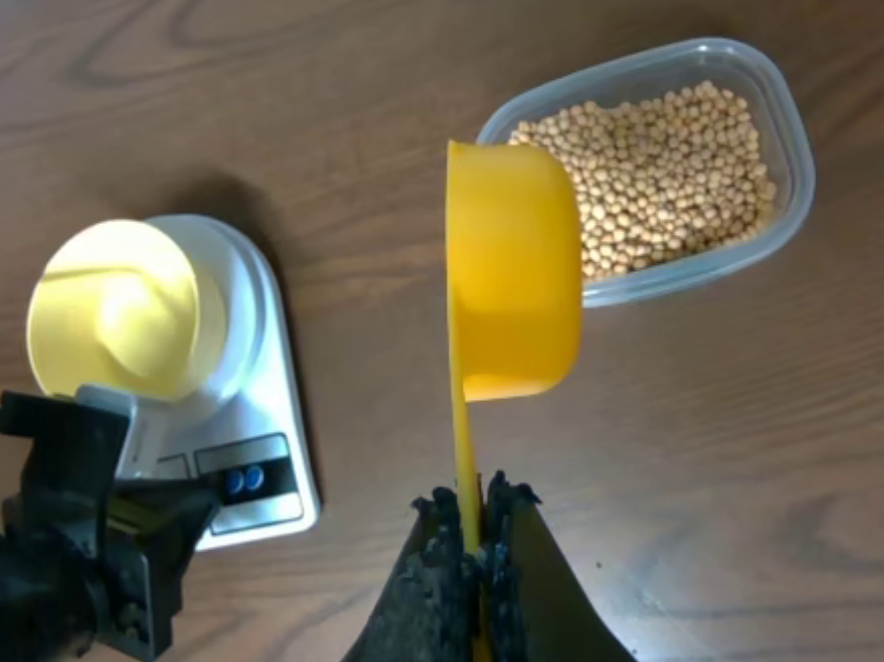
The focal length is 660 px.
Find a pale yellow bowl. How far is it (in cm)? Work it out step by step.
Position in the image: (127, 316)
Opposite edges: (31, 305), (225, 313)
Size in pixels = sqrt((225 - 31)**2 + (313 - 305)**2) = 194 px
True size ~ 11.8 cm
Distance from the camera = focal length * true size / size in pixels = 660 * 11.8 / 194 = 40.1 cm
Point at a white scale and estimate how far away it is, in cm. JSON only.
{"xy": [226, 435], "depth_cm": 41.7}
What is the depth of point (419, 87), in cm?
44.2
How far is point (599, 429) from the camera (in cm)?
38.3
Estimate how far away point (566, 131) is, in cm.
34.9
